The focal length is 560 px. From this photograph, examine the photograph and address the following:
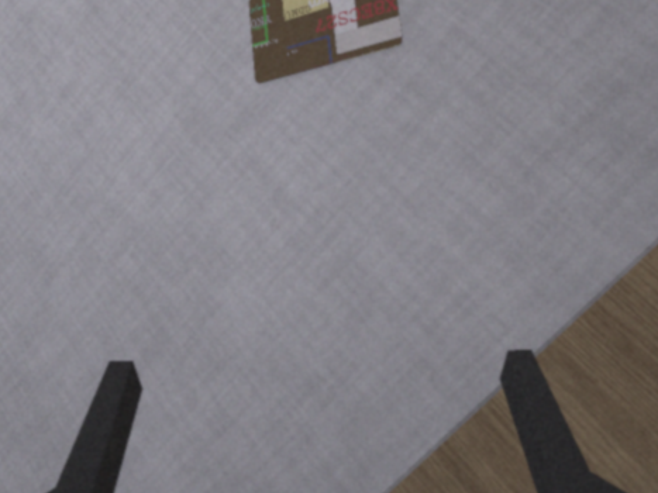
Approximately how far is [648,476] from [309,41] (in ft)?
3.09

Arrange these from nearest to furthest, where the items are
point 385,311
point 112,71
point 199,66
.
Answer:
point 385,311, point 199,66, point 112,71

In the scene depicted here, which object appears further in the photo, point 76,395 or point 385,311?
point 76,395

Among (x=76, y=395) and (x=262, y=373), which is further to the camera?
(x=76, y=395)

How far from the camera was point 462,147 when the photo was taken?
0.27 metres

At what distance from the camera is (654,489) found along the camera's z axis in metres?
0.92

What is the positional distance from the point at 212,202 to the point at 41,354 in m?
0.15

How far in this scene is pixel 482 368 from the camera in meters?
0.26

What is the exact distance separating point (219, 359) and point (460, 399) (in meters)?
0.13

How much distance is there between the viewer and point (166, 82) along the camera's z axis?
13.44 inches

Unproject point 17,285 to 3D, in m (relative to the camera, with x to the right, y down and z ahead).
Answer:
(-0.204, 0.025, 0.366)

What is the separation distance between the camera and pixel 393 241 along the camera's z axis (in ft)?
0.92

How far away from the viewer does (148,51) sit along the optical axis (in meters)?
0.35

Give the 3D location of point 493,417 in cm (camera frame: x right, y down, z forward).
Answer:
(29.4, 30.6, 101.2)

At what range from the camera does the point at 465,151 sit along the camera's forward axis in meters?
0.27

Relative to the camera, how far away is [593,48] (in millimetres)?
257

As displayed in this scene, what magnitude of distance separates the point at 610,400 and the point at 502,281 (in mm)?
830

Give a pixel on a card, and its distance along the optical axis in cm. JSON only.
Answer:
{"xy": [326, 19], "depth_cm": 30.6}
